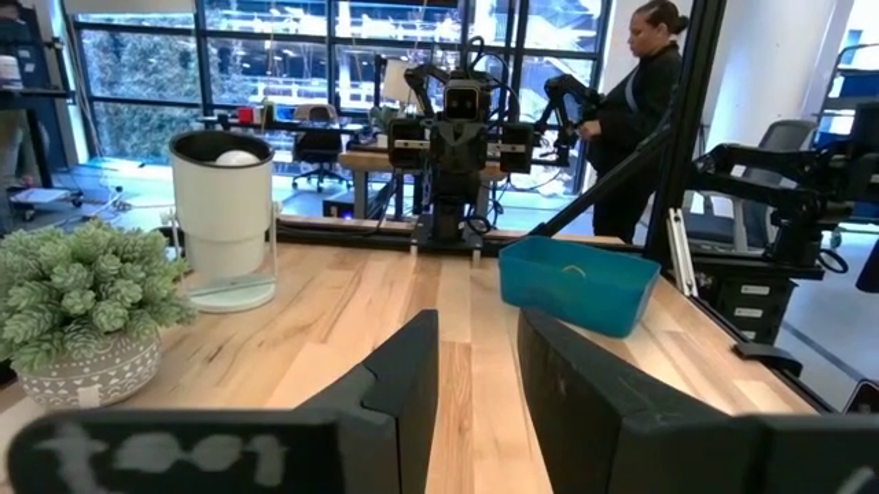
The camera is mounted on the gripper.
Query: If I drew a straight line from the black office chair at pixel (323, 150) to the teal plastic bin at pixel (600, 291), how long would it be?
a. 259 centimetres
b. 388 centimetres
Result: b.
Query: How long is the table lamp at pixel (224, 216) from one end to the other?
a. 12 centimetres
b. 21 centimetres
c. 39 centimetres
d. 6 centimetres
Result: b.
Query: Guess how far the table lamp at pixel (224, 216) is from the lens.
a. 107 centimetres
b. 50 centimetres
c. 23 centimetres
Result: b.
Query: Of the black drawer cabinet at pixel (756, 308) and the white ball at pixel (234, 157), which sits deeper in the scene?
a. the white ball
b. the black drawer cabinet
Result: b.
